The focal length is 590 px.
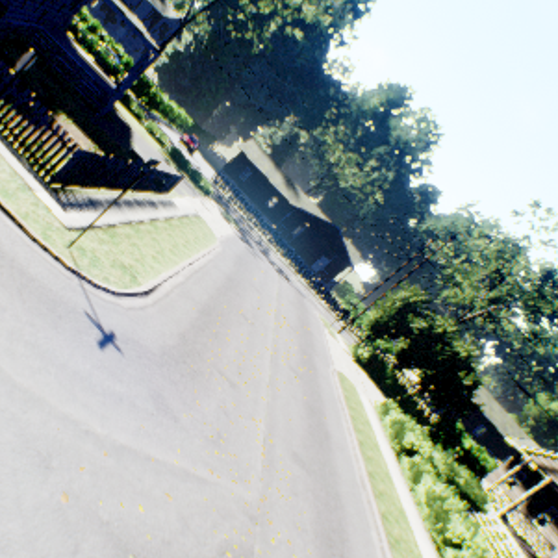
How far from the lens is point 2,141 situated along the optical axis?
523 inches

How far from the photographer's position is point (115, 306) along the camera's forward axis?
11.9 m

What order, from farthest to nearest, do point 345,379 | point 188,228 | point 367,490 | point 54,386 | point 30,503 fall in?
point 345,379
point 188,228
point 367,490
point 54,386
point 30,503

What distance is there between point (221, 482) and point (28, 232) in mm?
5800

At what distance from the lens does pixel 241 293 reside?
2598 centimetres

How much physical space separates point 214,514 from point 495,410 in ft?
254

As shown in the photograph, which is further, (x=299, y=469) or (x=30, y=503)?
(x=299, y=469)

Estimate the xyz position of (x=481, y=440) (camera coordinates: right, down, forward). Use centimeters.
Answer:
(2412, 1998, 7781)

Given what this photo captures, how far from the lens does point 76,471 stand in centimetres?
683

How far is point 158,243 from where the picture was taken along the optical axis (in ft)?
62.6

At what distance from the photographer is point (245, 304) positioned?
81.1 ft

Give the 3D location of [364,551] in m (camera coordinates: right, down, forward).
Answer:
(1.85, 6.28, 14.05)

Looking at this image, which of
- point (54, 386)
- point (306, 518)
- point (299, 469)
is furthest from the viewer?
point (299, 469)

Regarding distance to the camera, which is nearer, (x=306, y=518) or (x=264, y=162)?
(x=306, y=518)

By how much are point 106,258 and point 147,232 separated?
18.4 feet

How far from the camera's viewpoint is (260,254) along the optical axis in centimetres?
4584

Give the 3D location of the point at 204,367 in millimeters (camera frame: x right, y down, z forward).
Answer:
(-1842, 2133, 14010)

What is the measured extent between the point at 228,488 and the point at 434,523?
13.6m

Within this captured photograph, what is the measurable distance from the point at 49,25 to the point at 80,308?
2646 cm

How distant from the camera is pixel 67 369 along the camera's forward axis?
8.37 m

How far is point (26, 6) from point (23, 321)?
18.8m

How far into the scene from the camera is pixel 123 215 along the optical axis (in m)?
17.9

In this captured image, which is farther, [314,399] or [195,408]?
[314,399]
